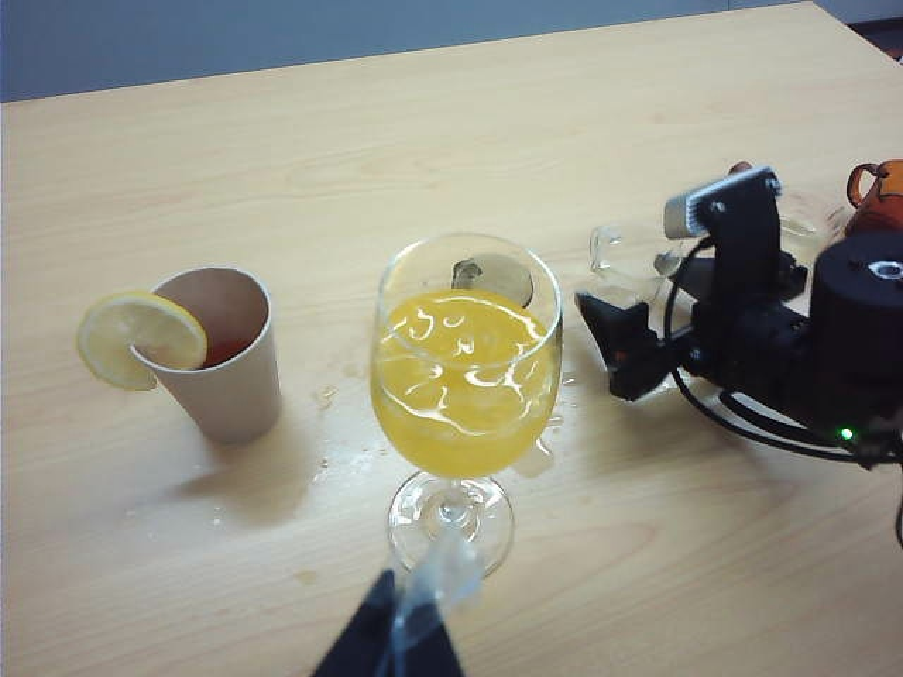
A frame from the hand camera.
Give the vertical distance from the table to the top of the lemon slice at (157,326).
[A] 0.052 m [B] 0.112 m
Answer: B
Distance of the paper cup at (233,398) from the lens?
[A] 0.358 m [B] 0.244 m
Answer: A
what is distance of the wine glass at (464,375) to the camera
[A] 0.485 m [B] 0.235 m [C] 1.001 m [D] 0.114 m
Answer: B
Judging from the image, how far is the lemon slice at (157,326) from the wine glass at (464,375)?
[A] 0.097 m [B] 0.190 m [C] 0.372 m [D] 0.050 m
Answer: B
